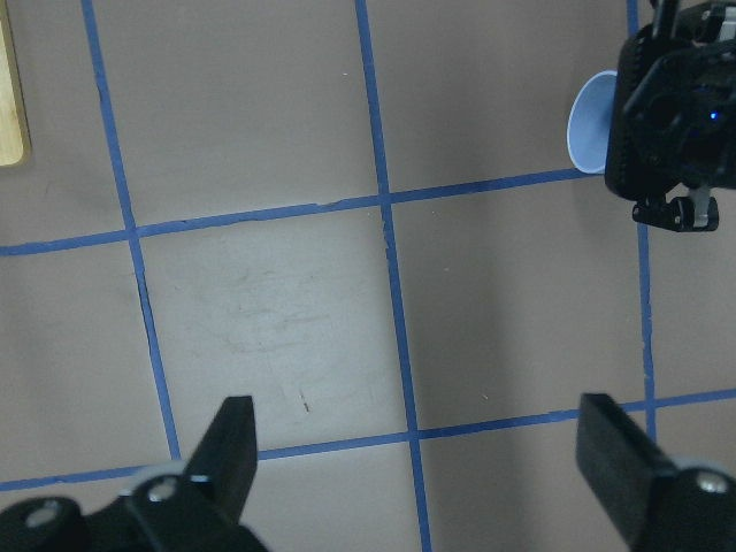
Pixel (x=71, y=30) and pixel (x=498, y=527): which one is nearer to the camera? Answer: Pixel (x=71, y=30), it seems.
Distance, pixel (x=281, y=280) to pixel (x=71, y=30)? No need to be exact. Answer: Looks like 0.29 metres.
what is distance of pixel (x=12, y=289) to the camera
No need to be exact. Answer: I'd say 0.51 metres.
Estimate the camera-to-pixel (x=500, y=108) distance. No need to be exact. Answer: Maybe 0.49 metres.
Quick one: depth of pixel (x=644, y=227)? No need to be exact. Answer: Its depth is about 0.51 metres.
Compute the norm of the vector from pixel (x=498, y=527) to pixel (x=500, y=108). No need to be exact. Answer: I'd say 0.42 metres.
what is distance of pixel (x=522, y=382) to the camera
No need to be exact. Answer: Pixel (x=522, y=382) sits about 0.54 metres away.
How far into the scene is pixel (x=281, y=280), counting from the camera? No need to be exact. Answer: Approximately 0.51 metres.
